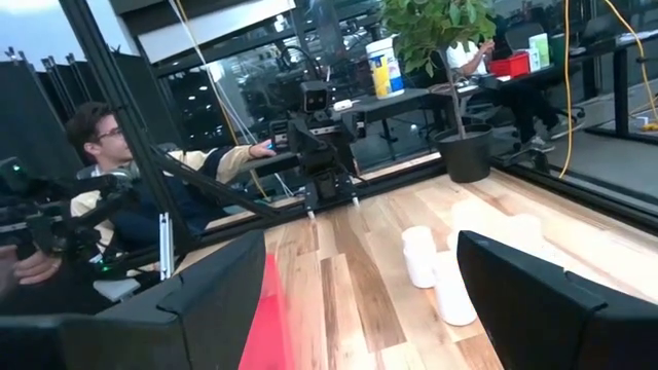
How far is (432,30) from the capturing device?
0.616m

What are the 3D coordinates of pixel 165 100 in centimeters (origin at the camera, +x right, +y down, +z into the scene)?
(-163.6, -82.5, 317.7)

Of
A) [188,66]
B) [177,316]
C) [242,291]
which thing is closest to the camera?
[177,316]

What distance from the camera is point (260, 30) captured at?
11.017 ft

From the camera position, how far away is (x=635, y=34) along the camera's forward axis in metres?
2.554

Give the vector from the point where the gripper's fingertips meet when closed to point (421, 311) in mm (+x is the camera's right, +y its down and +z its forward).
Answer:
(89, 128, 275)

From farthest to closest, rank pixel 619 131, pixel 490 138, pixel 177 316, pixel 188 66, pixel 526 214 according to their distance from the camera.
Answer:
pixel 188 66 → pixel 619 131 → pixel 490 138 → pixel 526 214 → pixel 177 316

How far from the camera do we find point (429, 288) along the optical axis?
1.380 feet

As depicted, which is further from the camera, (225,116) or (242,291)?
(225,116)

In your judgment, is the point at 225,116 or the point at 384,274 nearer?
the point at 384,274

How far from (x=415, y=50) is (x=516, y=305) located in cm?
64.2

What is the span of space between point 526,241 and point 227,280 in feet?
1.213

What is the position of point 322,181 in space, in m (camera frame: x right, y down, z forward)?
(-0.029, -0.010, 0.763)

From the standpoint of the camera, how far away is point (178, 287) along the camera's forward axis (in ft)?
0.221

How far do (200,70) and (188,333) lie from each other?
12.377 feet

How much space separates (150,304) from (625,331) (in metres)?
0.080

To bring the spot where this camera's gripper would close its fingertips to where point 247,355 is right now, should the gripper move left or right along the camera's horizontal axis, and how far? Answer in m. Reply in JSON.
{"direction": "left", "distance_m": 0.116}

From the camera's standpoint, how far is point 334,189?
0.774 m

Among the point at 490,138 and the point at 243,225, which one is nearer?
the point at 490,138

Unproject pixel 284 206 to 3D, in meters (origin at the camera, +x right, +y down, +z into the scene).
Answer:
(-0.123, 0.049, 0.812)

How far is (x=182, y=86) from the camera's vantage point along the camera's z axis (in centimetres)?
339.0

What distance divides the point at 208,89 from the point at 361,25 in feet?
7.779

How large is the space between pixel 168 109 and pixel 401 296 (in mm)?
3329

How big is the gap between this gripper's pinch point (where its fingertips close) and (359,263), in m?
0.430

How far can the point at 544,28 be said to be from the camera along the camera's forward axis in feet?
7.965

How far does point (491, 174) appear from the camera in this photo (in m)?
0.701

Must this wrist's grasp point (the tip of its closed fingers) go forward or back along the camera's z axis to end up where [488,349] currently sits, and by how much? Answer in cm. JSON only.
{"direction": "forward", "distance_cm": 20.2}
